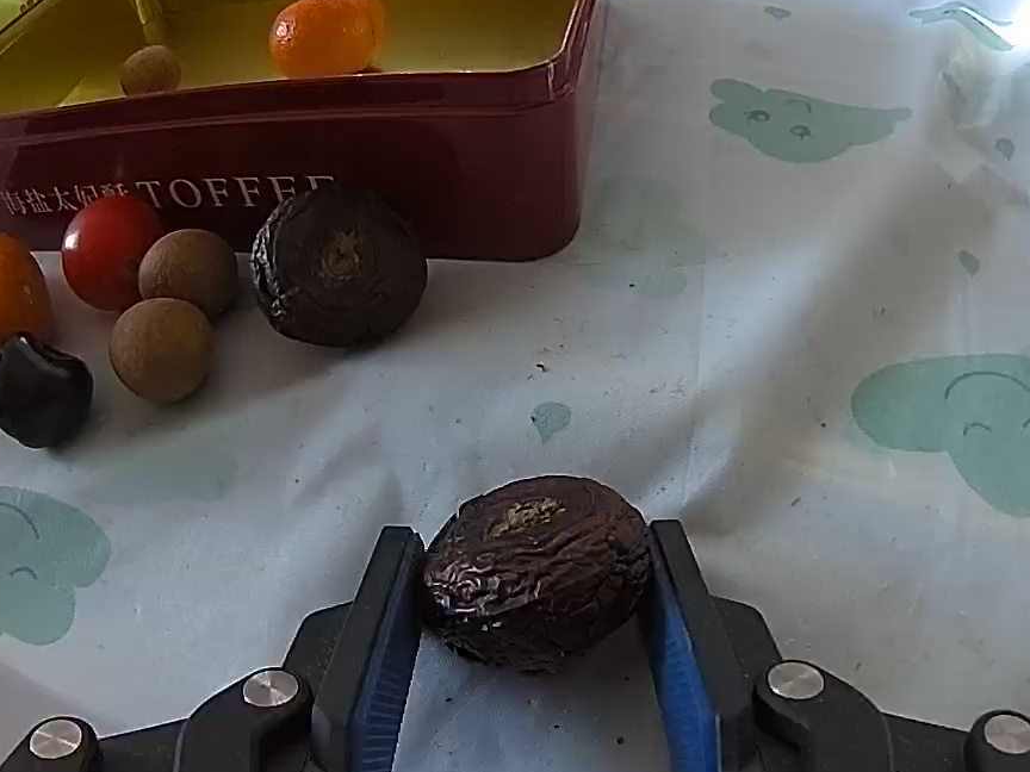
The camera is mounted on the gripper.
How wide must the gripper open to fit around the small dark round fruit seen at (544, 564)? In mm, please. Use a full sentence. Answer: The small dark round fruit seen at (544, 564) has a width of 35 mm.
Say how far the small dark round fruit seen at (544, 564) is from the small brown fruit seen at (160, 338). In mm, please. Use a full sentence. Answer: The small dark round fruit seen at (544, 564) and the small brown fruit seen at (160, 338) are 99 mm apart.
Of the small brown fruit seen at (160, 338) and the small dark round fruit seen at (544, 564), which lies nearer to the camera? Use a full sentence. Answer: Between the small brown fruit seen at (160, 338) and the small dark round fruit seen at (544, 564), the one closer to the camera is the small dark round fruit.
